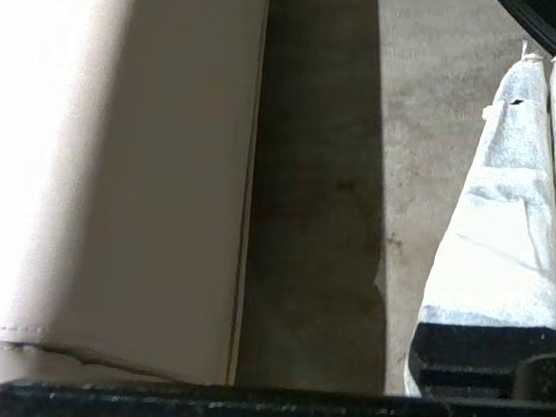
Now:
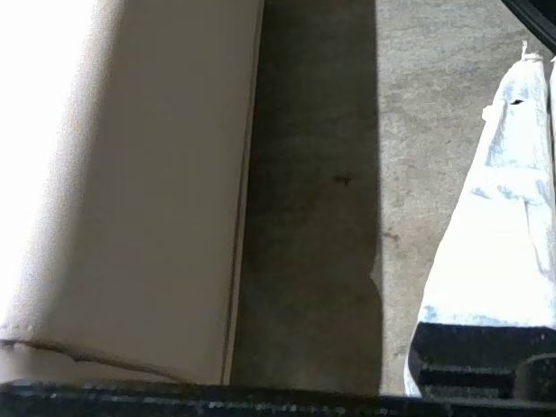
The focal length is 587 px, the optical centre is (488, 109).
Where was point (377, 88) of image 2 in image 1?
[381, 95]
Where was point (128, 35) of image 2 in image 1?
[136, 42]
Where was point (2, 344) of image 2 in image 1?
[11, 346]
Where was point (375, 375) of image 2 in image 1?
[379, 380]
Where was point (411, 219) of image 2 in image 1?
[414, 225]
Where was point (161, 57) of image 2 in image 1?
[167, 64]
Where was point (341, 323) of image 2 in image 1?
[345, 329]
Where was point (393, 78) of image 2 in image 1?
[396, 85]
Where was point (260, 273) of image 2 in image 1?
[264, 279]
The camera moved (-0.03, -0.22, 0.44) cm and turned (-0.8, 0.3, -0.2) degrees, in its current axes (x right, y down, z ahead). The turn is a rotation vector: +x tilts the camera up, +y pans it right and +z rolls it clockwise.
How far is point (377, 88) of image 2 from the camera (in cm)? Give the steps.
Same point in image 1: (381, 95)
Lens distortion: small
With the camera's turn undone = (381, 95) rotated by (0.8, -0.3, 0.2) degrees = (378, 86)
Shift in y = 86 − 88 = -2 px, too small to triangulate
Depth ≈ 87.6 cm
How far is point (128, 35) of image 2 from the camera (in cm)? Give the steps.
Same point in image 1: (136, 42)
Lens distortion: small
With the camera's turn undone = (136, 42) rotated by (0.8, -0.3, 0.2) degrees = (131, 32)
Shift in x = 131 − 128 = 3 px, too small to triangulate
Depth ≈ 42.9 cm
